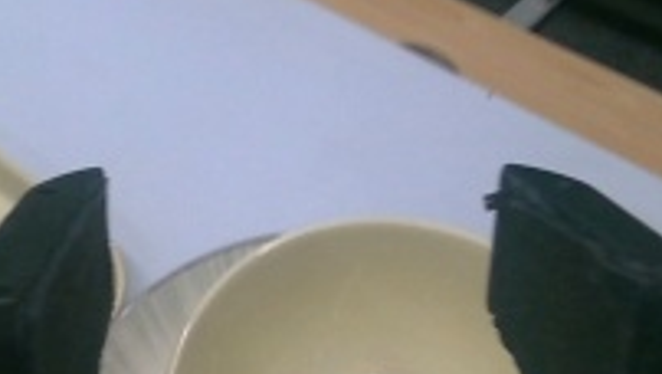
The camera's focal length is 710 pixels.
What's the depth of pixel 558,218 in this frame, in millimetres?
86
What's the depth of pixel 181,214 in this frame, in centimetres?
28.3
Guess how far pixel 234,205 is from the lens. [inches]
11.5
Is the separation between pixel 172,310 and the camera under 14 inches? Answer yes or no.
yes
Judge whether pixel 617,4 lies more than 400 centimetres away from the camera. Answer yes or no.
no
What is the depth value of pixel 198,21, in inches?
14.6
